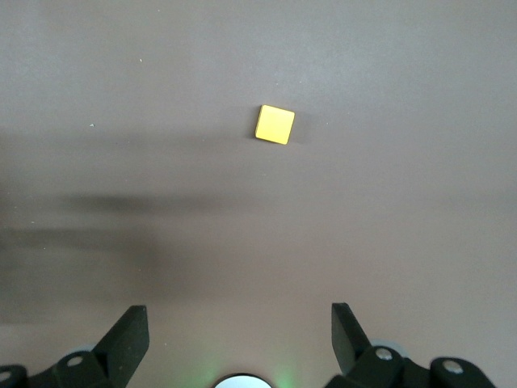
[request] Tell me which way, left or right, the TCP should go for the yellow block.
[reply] Right
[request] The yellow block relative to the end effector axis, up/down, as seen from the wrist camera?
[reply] Up: 13.6cm
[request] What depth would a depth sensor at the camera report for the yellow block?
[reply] About 47.5cm
